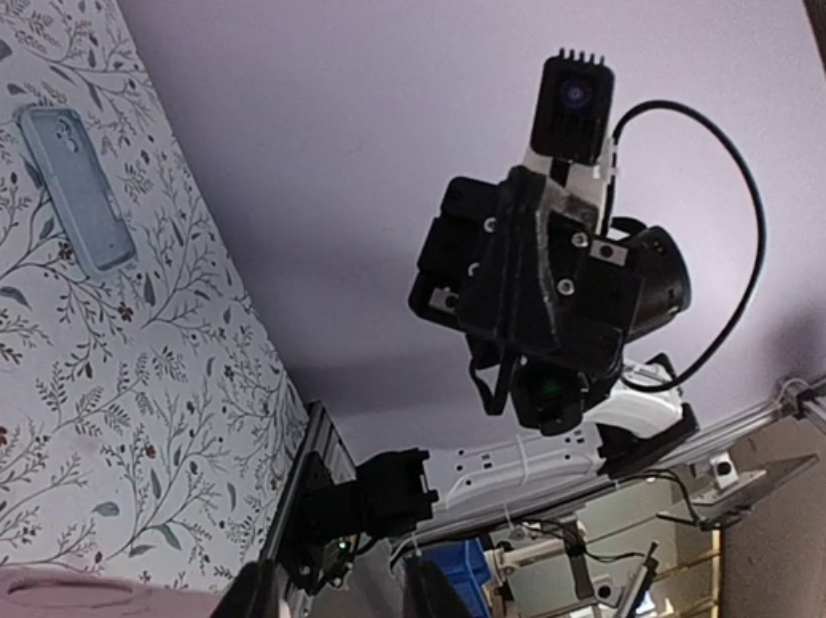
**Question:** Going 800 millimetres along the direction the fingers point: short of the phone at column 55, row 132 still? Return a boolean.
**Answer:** False

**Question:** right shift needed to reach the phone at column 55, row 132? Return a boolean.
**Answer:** False

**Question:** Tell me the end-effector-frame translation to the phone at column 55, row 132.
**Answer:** Left by 232 millimetres, up by 50 millimetres, forward by 345 millimetres

